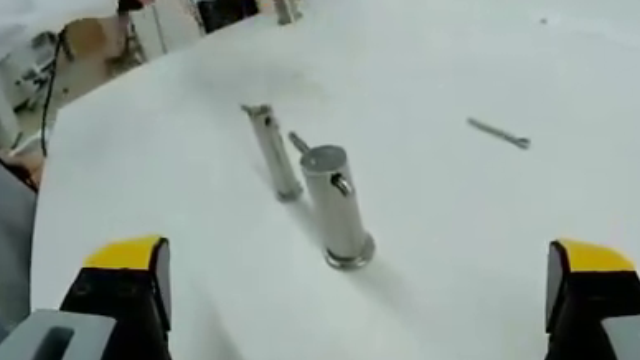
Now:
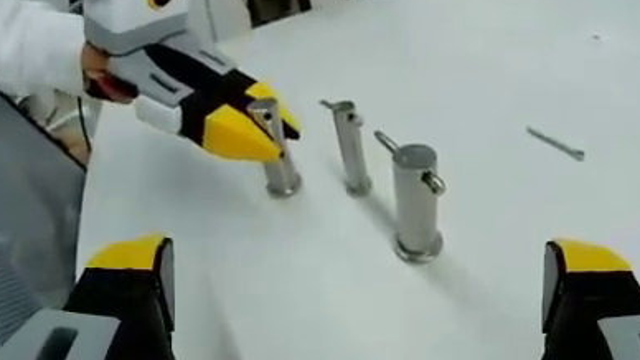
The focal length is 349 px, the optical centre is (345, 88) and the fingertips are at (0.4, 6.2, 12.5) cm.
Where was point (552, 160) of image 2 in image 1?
[495, 151]
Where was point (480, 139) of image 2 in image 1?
[417, 134]
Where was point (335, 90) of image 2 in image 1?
[272, 93]
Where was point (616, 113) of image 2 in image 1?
[564, 95]
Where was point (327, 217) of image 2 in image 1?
[259, 223]
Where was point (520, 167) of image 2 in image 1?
[459, 161]
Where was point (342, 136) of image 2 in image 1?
[262, 140]
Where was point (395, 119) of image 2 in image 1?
[332, 120]
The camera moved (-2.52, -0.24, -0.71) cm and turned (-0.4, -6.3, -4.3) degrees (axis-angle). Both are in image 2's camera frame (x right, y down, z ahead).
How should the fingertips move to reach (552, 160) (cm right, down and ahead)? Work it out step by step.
Match in image 1: (495, 151)
Lens distortion: too large to triangulate
Depth: about 20.8 cm
Right of the camera: about 14.4 cm
Down from the camera: about 5.0 cm
Offset = (right, down, depth) - fingertips = (14.4, 5.0, 20.8) - (0.4, 6.2, 12.5) = (14.0, -1.2, 8.3) cm
Between the fingers? no
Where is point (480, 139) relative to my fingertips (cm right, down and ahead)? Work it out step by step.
Match in image 1: (417, 134)
Lens distortion: too large to triangulate
Depth: about 24.6 cm
Right of the camera: about 10.2 cm
Down from the camera: about 3.8 cm
Offset = (right, down, depth) - fingertips = (10.2, 3.8, 24.6) - (0.4, 6.2, 12.5) = (9.8, -2.4, 12.1) cm
Between the fingers? no
